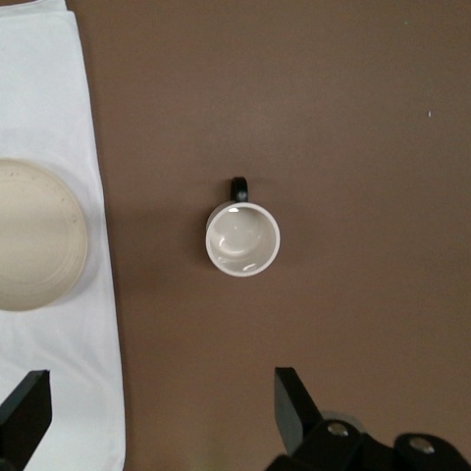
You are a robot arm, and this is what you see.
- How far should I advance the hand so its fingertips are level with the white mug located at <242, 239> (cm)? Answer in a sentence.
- The fingertips would draw level with the white mug located at <242, 239> after a forward move of 40.8 centimetres.
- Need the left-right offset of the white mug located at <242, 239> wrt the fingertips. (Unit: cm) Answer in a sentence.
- The sideways correction needed to align the end effector with the white mug located at <242, 239> is 9.7 centimetres right.
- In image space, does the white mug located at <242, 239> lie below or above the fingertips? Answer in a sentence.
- The white mug located at <242, 239> appears above the fingertips in the image.
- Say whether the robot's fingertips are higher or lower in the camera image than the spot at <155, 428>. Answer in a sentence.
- In the camera image, the robot's fingertips appear higher than the spot at <155, 428>.
